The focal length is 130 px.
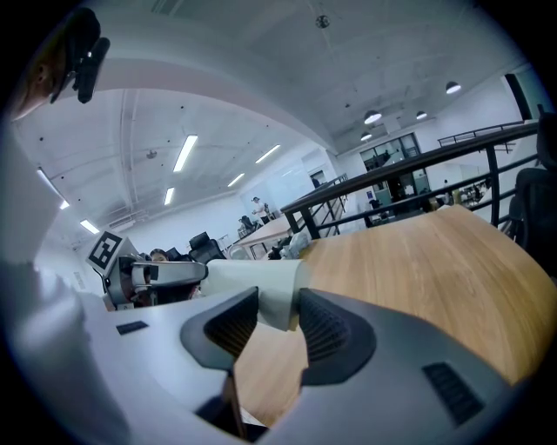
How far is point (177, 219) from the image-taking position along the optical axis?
187.00 inches

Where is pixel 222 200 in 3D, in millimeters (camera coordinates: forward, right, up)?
(6198, -2889, 1166)

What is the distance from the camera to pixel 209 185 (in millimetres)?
5833

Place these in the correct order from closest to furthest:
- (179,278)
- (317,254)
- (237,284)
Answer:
(237,284) < (179,278) < (317,254)

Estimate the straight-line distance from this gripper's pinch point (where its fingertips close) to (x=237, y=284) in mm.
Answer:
39

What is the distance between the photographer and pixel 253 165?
5.78 metres

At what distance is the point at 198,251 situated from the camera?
192.6cm

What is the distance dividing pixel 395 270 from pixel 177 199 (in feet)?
22.14

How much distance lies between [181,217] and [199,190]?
1507 millimetres

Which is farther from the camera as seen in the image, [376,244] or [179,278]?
[376,244]

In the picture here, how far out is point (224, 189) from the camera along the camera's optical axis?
6.33 m

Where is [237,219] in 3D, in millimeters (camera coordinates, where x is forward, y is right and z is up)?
(6363, -2145, 206)

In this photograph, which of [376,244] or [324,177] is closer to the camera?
[376,244]

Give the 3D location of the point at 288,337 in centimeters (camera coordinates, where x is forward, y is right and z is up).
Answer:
(27.7, 2.2, -29.7)

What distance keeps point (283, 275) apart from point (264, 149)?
577.5 cm

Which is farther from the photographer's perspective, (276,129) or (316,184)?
(316,184)

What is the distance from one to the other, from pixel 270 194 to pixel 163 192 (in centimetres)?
455.3

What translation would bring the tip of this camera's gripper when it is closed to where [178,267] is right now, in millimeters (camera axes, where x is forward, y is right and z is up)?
(43, -132, -7)

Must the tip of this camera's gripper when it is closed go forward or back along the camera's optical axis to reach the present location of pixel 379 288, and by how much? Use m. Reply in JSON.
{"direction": "forward", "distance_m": 0.182}

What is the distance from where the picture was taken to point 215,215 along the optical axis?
5814mm

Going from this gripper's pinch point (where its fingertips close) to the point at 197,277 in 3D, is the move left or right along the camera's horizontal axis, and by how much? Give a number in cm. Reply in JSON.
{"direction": "left", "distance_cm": 11.0}

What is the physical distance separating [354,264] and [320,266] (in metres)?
0.14

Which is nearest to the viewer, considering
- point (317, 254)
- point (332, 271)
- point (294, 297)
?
point (294, 297)

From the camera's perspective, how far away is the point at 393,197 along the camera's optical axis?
5.19 metres

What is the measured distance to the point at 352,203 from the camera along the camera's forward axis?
3492 mm

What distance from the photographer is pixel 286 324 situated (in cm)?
9.3

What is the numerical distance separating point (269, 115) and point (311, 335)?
1991 millimetres
